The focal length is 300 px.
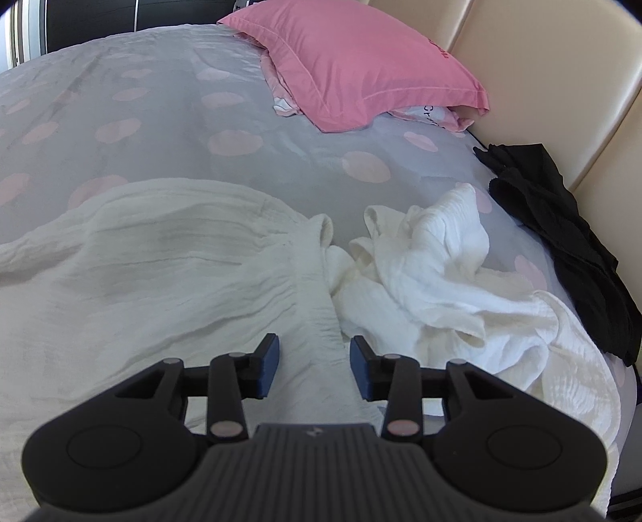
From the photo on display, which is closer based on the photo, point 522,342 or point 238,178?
point 522,342

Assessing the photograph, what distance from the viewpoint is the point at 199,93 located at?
0.43m

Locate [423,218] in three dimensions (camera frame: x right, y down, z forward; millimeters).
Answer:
(79, -38, 211)

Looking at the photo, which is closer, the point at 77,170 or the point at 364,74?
the point at 77,170

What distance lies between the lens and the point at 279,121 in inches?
16.23

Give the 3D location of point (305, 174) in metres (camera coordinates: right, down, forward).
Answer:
(-0.013, -0.111, 0.340)

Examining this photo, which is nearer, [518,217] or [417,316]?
[417,316]

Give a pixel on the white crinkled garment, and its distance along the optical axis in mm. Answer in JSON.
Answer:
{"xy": [169, 273], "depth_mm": 200}

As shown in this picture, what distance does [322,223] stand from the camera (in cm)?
24.5

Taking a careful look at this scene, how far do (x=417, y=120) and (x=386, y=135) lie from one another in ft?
0.51

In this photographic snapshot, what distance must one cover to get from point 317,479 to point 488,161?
62.9 cm

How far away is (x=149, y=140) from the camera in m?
0.32

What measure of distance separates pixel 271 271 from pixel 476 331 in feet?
0.45

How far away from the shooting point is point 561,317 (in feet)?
0.62

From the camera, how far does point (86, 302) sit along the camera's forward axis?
18.3 cm

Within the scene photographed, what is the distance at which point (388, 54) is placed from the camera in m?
0.45

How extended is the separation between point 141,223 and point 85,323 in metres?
0.09

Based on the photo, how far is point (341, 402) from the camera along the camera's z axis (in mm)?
168
